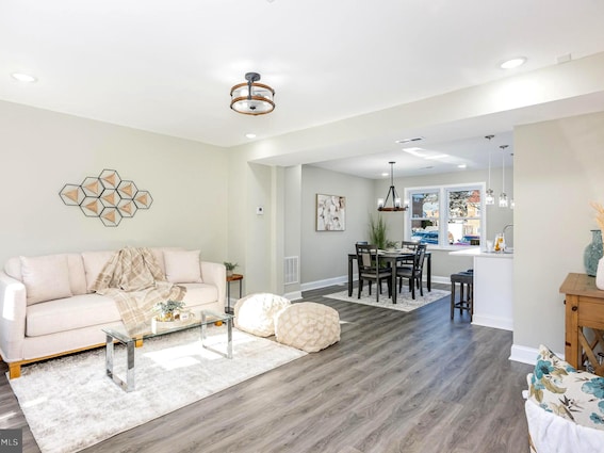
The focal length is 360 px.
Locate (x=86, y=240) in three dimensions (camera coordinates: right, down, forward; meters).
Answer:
(-2.55, 0.16, 4.19)

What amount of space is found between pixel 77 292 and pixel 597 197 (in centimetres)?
497

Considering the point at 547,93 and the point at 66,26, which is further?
the point at 547,93

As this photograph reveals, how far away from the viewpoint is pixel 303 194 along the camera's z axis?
716cm

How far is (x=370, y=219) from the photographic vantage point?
9.21 metres

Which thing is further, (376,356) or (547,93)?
(376,356)

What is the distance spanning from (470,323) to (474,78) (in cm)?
311

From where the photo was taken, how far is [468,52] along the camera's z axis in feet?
8.81

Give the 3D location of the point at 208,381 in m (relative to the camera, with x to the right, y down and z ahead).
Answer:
(-0.76, 1.25, 2.89)

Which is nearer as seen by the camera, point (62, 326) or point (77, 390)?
point (77, 390)

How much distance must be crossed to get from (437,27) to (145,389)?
10.7ft

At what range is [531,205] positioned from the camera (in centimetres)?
344

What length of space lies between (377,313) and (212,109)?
138 inches

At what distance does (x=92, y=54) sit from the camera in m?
2.66

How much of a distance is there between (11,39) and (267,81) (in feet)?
6.10

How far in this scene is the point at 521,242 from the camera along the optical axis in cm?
349

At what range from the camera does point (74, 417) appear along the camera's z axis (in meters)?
2.30

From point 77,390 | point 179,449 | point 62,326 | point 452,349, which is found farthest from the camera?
point 452,349

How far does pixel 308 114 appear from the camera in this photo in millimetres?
4067

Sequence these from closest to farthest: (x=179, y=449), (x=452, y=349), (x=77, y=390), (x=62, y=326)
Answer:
(x=179, y=449)
(x=77, y=390)
(x=62, y=326)
(x=452, y=349)

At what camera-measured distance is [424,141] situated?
4.16 m

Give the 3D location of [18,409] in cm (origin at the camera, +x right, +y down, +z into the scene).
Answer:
(-193, 125, 239)

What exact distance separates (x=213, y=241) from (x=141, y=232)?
1.15 meters
